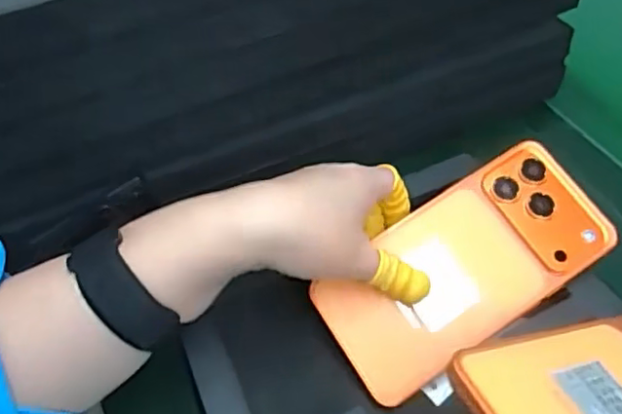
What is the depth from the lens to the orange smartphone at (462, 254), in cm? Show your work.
Edges: (343, 355), (579, 186)
True size parallel to the image plane ≈ 16.0 cm
Size in the image = √((579 − 343)² + (355 − 186)²) = 290 px
Focal length ≈ 620 px
Distance = focal length × true size / size in the image = 620 × 16.0 / 290 = 34.2 cm
